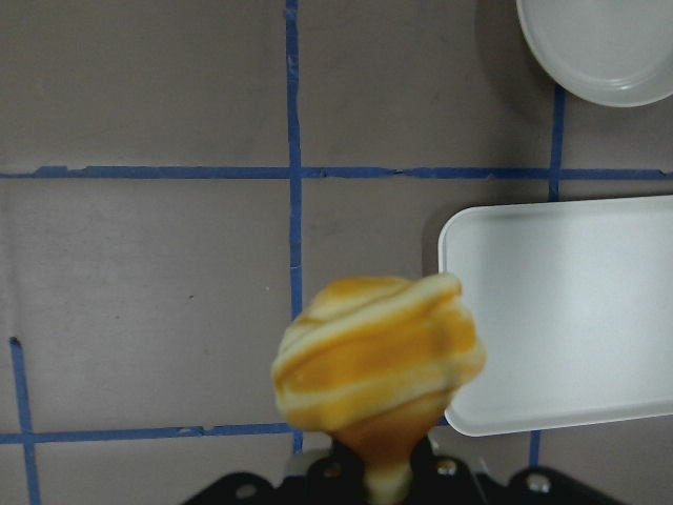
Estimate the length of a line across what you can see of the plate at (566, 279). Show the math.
True span ~ 22.1 cm
Edge pixels: (554, 203), (565, 425)
Span in the image = sqrt((565 - 554)**2 + (425 - 203)**2) = 222 px
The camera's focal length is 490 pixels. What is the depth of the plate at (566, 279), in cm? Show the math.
Depth = focal length * true span / span in the image = 490 * 22.1 / 222 = 48.8 cm
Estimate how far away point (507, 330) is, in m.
0.47
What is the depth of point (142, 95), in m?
0.41
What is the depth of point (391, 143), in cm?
43.0
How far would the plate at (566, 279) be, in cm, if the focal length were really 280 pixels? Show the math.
Depth = focal length * true span / span in the image = 280 * 22.1 / 222 = 27.9 cm
